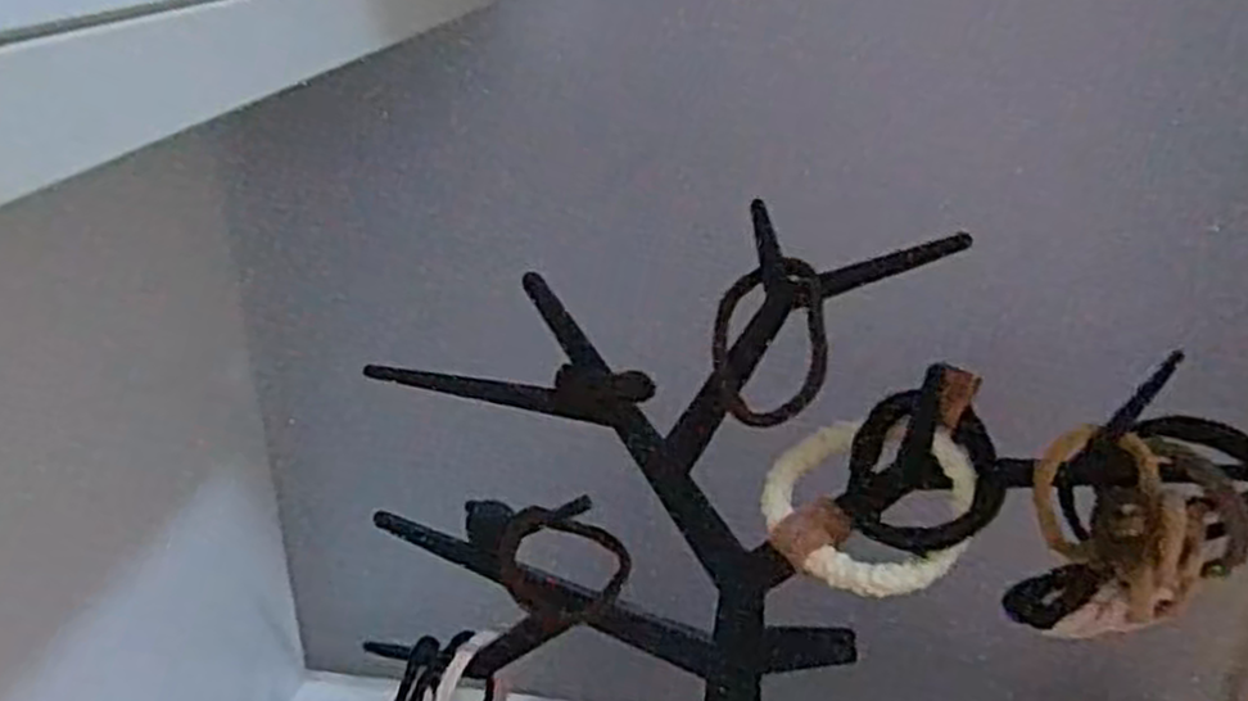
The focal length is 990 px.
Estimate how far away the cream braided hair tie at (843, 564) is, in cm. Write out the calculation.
Edges: (760, 500), (973, 500)
Physical size ≈ 6.1 cm
Size in pixels = 973 − 760 = 213 px
Distance from the camera = focal length × physical size ÷ size in pixels = 990 × 6.1 ÷ 213 = 28.4 cm
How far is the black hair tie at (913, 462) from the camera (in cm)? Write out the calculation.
Edges: (839, 496), (1005, 495)
Physical size ≈ 4.6 cm
Size in pixels = √((1005 − 839)² + (496 − 495)²) = 166 px
Distance from the camera = focal length × physical size ÷ size in pixels = 990 × 4.6 ÷ 166 = 27.4 cm
